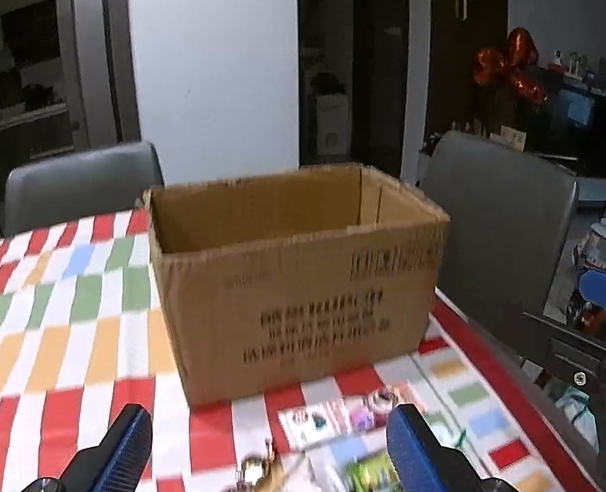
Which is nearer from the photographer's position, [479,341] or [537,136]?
[479,341]

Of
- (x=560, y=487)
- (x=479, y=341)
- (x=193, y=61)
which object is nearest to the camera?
(x=560, y=487)

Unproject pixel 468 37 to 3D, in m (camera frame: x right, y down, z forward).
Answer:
(1.110, -1.423, 2.233)

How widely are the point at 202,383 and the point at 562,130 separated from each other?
347.8cm

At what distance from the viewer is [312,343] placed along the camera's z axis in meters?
0.32

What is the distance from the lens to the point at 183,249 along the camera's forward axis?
1.288ft

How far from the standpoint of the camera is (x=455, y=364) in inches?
14.62

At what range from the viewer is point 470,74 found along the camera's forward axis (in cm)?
237.1

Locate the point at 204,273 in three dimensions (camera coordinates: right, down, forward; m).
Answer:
(-0.063, 0.017, 0.252)

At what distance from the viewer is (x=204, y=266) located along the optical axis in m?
0.25

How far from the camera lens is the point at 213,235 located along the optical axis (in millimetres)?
398

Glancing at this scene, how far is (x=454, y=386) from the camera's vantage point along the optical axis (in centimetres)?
34.4

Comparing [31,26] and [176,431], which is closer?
[176,431]

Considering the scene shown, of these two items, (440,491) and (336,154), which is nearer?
(440,491)

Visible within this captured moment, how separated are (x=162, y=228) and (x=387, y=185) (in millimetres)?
228

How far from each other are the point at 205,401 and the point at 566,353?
28.1 centimetres

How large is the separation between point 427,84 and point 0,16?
351.9 cm

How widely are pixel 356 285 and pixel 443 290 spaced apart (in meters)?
0.66

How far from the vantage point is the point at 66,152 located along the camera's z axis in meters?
2.95

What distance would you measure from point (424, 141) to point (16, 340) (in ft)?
8.58

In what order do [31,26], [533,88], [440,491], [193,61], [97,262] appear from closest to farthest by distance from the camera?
[440,491] < [97,262] < [193,61] < [533,88] < [31,26]

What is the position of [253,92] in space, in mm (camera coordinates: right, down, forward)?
(-174, -578, 1405)

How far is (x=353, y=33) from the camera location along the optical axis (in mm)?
3243
